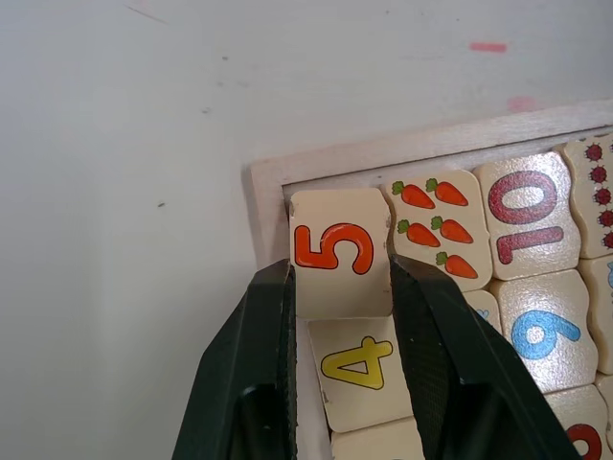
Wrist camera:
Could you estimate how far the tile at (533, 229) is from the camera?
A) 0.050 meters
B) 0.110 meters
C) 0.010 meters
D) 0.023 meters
B) 0.110 meters
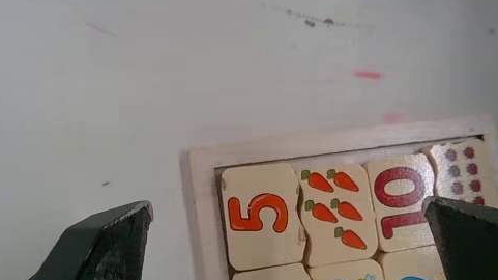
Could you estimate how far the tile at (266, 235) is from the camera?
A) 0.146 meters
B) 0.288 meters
A) 0.146 meters
